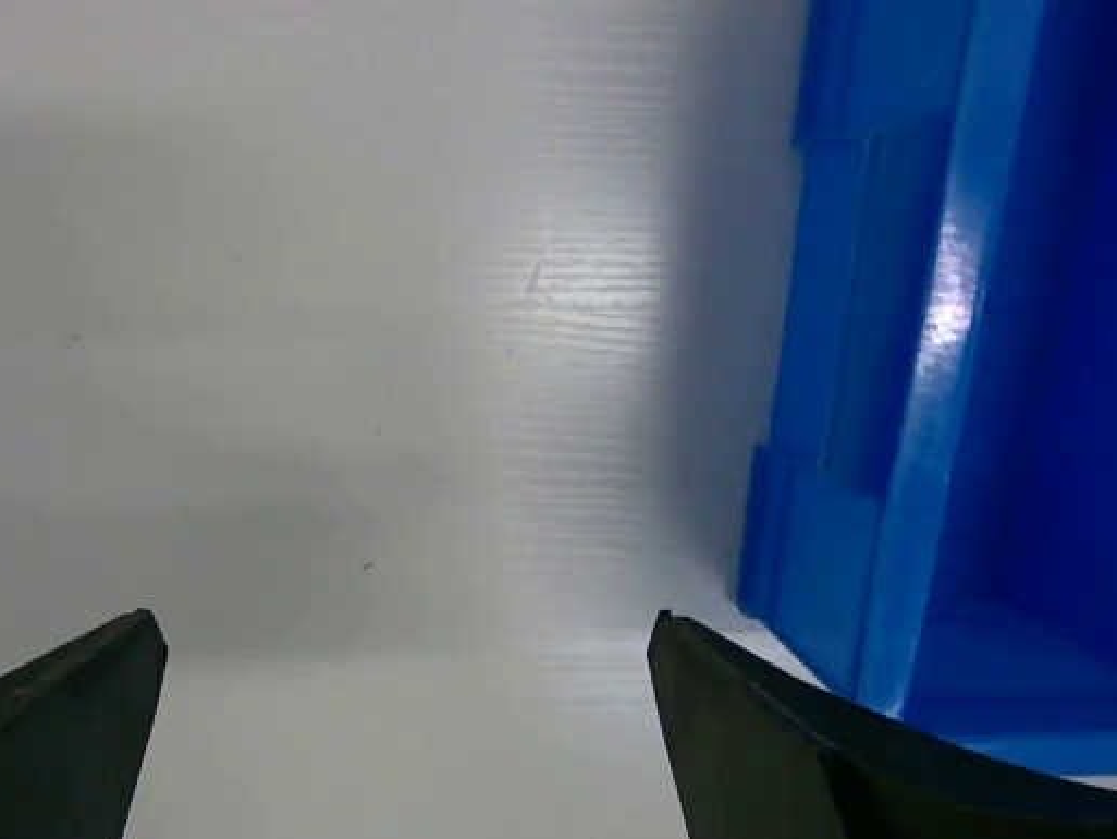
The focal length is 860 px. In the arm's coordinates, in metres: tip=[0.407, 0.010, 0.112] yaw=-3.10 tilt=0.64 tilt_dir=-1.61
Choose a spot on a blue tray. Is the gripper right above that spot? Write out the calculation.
Blue tray: at (1011, 567)
Where the gripper would land: (395, 507)
Offset right in the image ~ 0.185 m
Offset up in the image ~ -0.020 m
Image right, in the arm's axes = (cos(yaw), sin(yaw)) = (cos(-3.10), sin(-3.10)) = (-0.999, -0.042)
Image up, in the arm's axes = (-sin(yaw), cos(yaw)) = (0.042, -0.999)
Move = offset right * image right + offset up * image up = 0.185 * (-0.999, -0.042) + (-0.020) * (0.042, -0.999) = (-0.186, 0.012) m
New position = tip + move = (0.407, 0.010) + (-0.186, 0.012) = (0.221, 0.022) m
Distance to move = sqrt((-0.186)**2 + 0.012**2) = 0.186 m
Lined up (within 0.02 m)? 0.186 >= 0.02, so no
